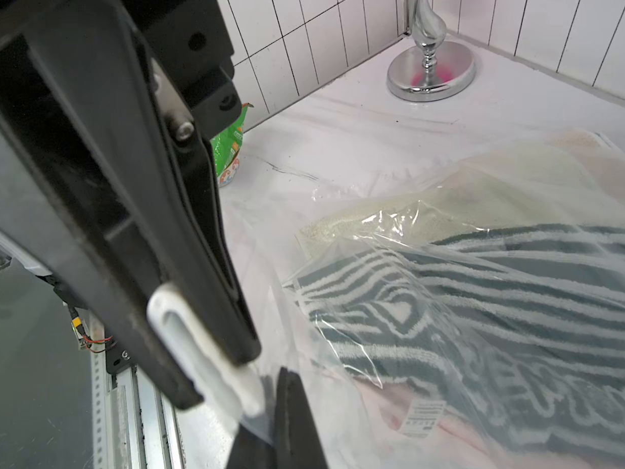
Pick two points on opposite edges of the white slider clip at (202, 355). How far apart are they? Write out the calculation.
Physical span ≈ 3.3 cm
Opposite edges: (150, 299), (257, 415)
Span in the image = sqrt((257 - 150)^2 + (415 - 299)^2) = 158 px
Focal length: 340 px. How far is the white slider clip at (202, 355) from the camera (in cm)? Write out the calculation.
Depth = focal length * physical span / span in the image = 340 * 3.3 / 158 = 7.1 cm
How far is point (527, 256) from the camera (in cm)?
40.1
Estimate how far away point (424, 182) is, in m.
0.512
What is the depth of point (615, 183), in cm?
42.6
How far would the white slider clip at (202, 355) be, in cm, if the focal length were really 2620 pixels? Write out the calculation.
Depth = focal length * physical span / span in the image = 2620 * 3.3 / 158 = 54.7 cm
